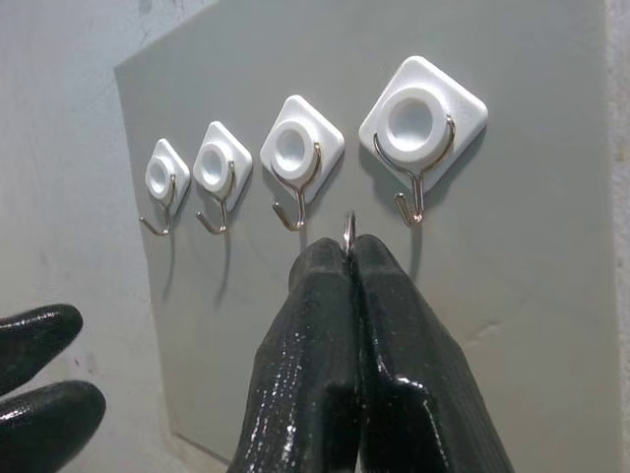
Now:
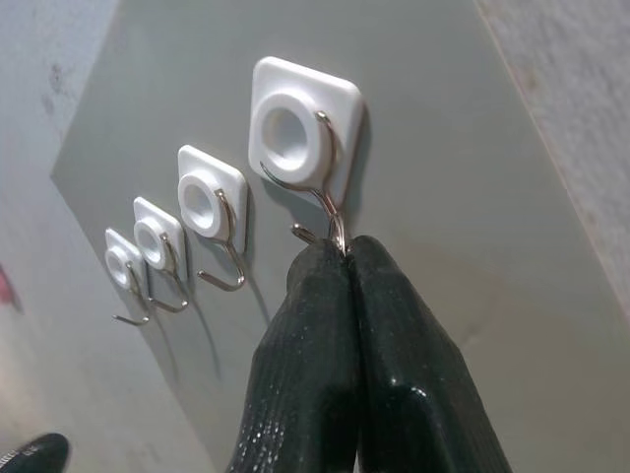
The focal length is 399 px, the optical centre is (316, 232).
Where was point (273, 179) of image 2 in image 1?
[377, 152]
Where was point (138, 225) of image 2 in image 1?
[208, 145]
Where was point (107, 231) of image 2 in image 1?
[161, 140]
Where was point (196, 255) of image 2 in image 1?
[252, 191]
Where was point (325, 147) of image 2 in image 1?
[442, 144]
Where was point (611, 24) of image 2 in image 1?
out of view
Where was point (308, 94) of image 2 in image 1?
[446, 99]
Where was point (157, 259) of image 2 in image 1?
[212, 182]
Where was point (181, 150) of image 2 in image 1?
[291, 98]
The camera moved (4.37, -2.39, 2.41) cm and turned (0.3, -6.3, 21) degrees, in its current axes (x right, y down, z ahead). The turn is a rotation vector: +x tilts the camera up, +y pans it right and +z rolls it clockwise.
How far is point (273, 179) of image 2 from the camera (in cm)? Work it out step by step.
In image 1: (377, 152)
Lens distortion: small
Corrected for the turn = (377, 152) rotated by (-0.3, 6.3, -21) degrees = (388, 128)
Disparity in x = 388 - 273 = 115 px
Pixels from centre = 388 - 316 = 72 px
Depth = (focal length * move right - pixels from centre * move ahead) / disparity = (399 * 4.37 - 72 * 2.41) / 115 = (1743.63 - 173.52) / 115 = 1570.11 / 115 = 13.7 cm
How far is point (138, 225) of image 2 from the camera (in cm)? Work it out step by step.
In image 1: (208, 145)
Lens distortion: small
Corrected for the turn = (208, 145) rotated by (-0.3, 6.3, -21) degrees = (230, 185)
Disparity in x = 230 - 138 = 92 px
Pixels from centre = 230 - 316 = -86 px
Depth = (focal length * move right - pixels from centre * move ahead) / disparity = (399 * 4.37 - (-86) * 2.41) / 92 = (1743.63 - (-207.26)) / 92 = 1950.89 / 92 = 21.2 cm
